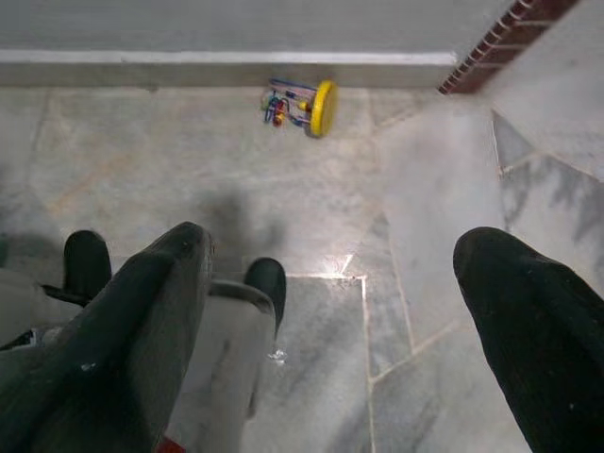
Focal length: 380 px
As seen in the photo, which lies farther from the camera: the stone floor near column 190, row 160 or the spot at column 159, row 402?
the stone floor near column 190, row 160
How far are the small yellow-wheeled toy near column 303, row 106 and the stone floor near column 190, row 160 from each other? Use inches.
8in
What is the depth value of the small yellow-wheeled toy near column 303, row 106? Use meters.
0.65m
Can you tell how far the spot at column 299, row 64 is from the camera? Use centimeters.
59cm
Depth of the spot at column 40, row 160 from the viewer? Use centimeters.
65cm
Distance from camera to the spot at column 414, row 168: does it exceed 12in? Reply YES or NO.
YES
